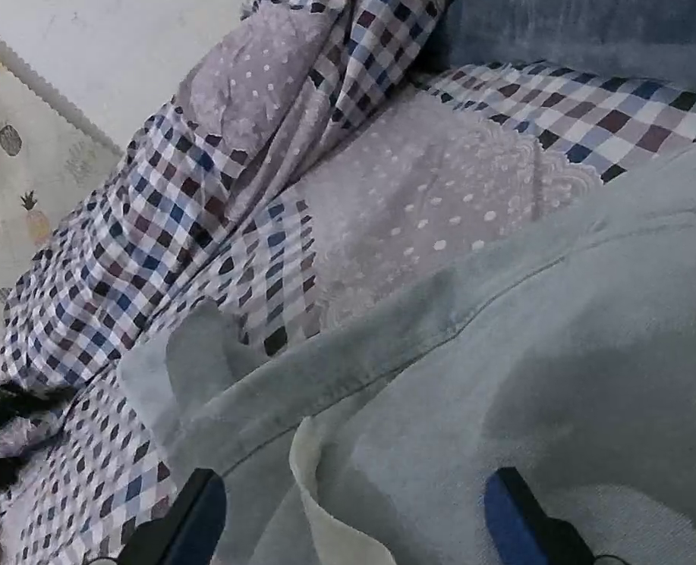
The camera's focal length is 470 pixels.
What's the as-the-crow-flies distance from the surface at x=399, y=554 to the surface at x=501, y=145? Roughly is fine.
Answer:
0.37 m or so.
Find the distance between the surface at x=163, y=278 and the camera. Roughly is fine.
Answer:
I'd say 0.73 m.
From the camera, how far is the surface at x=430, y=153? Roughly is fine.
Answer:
That's 0.49 m.
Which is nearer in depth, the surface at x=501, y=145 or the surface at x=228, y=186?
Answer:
The surface at x=501, y=145, it seems.
